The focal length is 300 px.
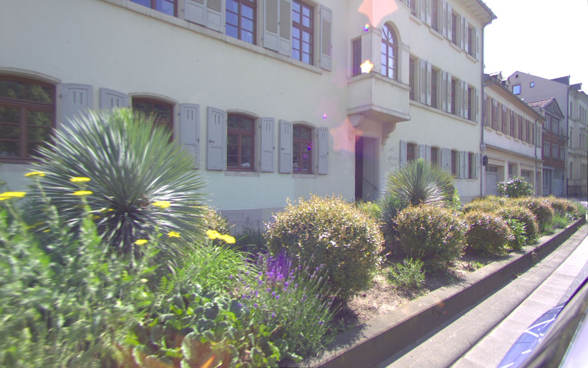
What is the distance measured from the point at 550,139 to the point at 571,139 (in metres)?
7.61

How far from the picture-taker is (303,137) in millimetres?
9495

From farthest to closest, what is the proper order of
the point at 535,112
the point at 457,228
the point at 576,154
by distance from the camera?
the point at 576,154
the point at 535,112
the point at 457,228

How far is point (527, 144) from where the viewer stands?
84.7ft

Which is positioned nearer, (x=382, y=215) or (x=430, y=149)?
(x=382, y=215)

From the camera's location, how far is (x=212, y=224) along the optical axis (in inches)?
291

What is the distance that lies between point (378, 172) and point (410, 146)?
3291mm

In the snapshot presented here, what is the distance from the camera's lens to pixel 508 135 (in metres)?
21.9

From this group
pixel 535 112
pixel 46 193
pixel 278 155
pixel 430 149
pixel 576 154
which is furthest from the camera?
pixel 576 154

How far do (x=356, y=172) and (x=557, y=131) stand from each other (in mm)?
38291

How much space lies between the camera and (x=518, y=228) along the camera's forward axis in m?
6.61

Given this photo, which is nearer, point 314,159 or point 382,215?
point 382,215

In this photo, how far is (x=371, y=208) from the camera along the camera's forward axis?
5.55 meters

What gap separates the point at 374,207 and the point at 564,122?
161ft

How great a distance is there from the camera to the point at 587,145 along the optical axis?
144 ft

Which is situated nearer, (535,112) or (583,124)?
(535,112)

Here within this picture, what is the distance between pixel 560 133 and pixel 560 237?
133 feet

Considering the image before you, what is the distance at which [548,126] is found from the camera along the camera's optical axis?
108 feet

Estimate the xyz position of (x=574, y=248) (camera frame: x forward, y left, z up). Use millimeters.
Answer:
(6923, -6470, -1494)

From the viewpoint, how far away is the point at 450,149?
51.1 feet

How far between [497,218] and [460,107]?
1254 centimetres

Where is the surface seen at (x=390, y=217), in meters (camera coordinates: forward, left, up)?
(5.54, -1.83, -0.66)

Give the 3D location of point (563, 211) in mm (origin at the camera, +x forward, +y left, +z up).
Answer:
(9596, -8613, -943)
